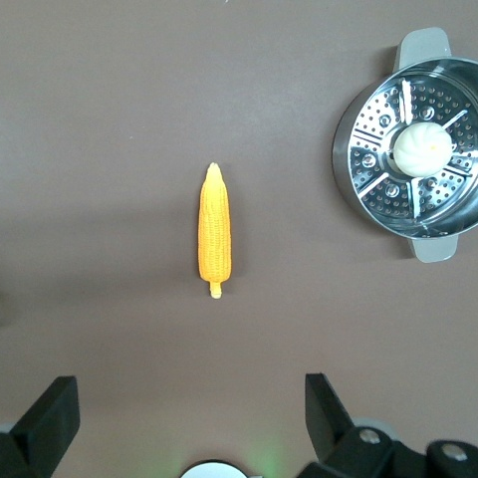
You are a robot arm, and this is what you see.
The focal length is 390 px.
Which direction, right or left, would a robot push the white bun to get it to the yellow-orange corn?
A: right
B: left
Answer: B
If the fingers spread to 1 inch, is the yellow-orange corn too wide for them?
A: Yes
B: No
Answer: A
Toward the white bun in the image: is the yellow-orange corn moved up or down?
A: up
B: down
Answer: A
